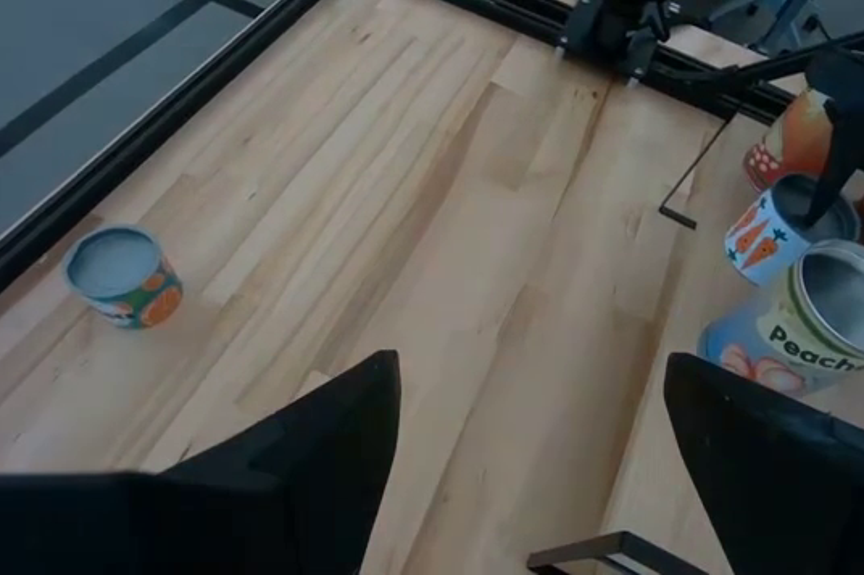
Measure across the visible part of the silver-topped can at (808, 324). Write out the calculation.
Physical span ≈ 5.8 cm
Edge pixels: (774, 279), (846, 374)
Span in pixels = √((846 − 774)² + (374 − 279)²) = 119 px
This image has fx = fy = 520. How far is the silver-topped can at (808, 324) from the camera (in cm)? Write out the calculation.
Distance from the camera = focal length × physical span / span in pixels = 520 × 5.8 / 119 = 25.3 cm
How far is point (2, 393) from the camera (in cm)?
38.8
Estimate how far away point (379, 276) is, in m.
0.497
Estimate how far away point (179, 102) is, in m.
0.535
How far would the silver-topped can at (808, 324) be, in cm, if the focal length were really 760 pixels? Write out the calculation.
Distance from the camera = focal length × physical span / span in pixels = 760 × 5.8 / 119 = 37.0 cm
